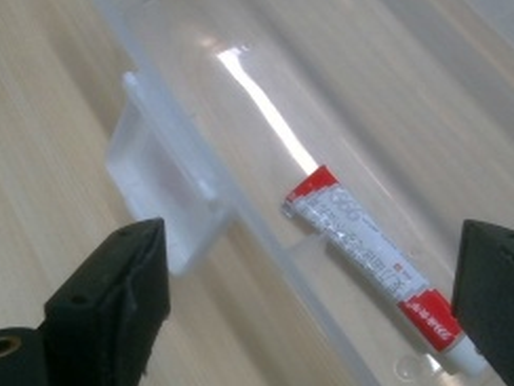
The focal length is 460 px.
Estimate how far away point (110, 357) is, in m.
0.07
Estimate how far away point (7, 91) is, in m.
0.29
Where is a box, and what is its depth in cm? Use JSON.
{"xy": [447, 79], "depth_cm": 27.9}
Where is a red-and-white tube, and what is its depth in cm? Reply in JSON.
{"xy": [321, 201], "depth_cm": 24.6}
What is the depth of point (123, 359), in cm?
7.3
